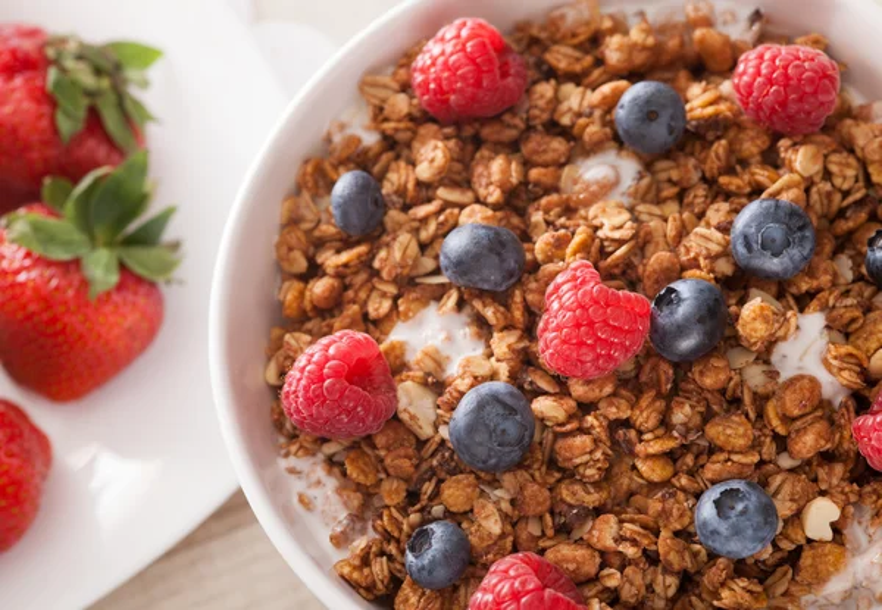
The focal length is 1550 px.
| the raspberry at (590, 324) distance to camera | 0.26 metres. |
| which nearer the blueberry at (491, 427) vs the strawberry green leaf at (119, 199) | The blueberry. |
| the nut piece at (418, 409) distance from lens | 0.28 metres. |
